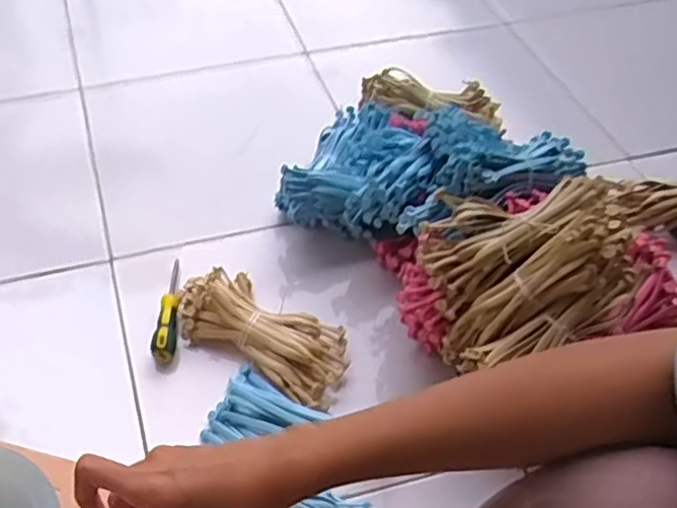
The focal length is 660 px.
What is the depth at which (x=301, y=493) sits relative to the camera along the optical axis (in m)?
0.352

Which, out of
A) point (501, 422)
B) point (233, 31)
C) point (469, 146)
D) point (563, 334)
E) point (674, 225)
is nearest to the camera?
point (501, 422)

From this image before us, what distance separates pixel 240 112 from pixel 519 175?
47.7 cm

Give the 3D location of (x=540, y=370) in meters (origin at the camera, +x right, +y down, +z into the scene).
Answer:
(0.099, 0.059, 0.338)

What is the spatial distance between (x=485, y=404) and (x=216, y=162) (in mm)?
900

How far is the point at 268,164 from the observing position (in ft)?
3.745

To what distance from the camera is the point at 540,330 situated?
0.687m

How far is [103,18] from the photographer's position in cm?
133.9

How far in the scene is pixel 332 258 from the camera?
0.923 meters

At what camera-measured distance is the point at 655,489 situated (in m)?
0.296

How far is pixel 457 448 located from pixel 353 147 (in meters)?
0.597

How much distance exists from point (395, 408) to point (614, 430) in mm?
105

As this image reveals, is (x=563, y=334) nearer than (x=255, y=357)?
Yes

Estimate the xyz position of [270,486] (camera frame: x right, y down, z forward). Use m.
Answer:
(-0.038, 0.127, 0.349)

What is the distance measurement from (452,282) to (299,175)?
23.8cm

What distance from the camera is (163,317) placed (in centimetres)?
78.7

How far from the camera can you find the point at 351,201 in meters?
0.808

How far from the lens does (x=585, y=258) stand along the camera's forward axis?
65.8 cm

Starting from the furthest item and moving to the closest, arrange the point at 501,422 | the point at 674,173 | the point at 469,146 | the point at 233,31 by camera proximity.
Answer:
1. the point at 233,31
2. the point at 674,173
3. the point at 469,146
4. the point at 501,422

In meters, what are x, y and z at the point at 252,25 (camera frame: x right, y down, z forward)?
(-0.174, -0.443, 1.354)

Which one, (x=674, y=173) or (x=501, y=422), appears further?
(x=674, y=173)

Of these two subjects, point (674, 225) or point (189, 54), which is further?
point (189, 54)

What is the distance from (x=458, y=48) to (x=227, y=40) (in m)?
0.449
